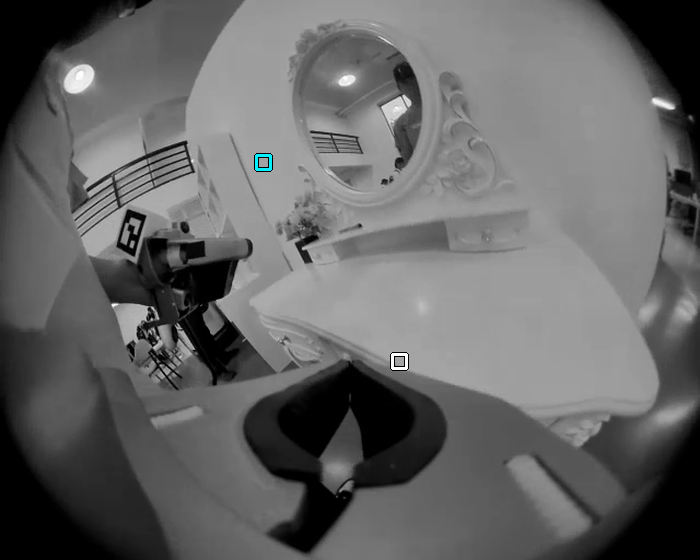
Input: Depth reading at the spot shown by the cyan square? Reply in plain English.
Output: Around 830 millimetres.
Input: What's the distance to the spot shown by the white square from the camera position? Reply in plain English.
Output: Looks like 192 millimetres.
